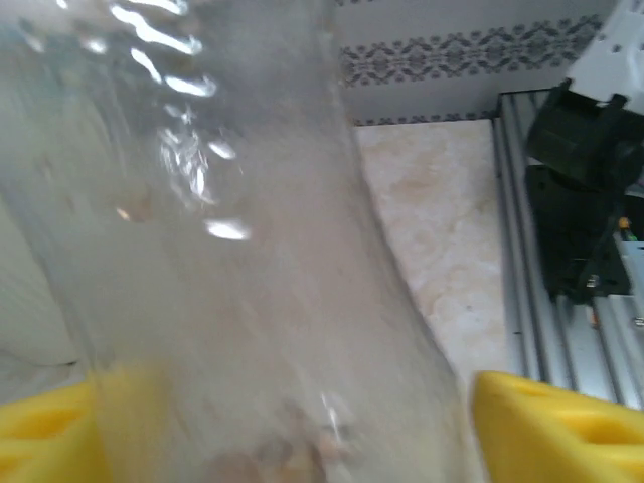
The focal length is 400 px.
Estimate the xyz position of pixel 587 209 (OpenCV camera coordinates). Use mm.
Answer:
(265, -34, 382)

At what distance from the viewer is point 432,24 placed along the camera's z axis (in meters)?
0.602

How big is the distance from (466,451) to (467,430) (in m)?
0.016

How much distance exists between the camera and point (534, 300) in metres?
0.376

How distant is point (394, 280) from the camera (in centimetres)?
42.8

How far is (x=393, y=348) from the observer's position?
0.370 meters

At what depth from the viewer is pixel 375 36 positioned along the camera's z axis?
2.084 ft

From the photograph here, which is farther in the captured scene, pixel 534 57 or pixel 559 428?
pixel 534 57

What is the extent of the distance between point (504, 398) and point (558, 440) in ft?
0.053

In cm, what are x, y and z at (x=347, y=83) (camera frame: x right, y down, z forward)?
(5.8, -28.8, 70.2)

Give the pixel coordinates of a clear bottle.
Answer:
(252, 252)

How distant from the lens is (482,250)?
43.1 cm

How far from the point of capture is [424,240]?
1.506 feet

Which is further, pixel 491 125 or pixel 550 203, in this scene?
pixel 491 125

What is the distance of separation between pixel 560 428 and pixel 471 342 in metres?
0.317

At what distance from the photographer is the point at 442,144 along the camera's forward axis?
58.6 centimetres

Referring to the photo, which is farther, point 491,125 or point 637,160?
point 491,125

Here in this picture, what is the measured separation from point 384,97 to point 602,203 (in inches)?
16.87
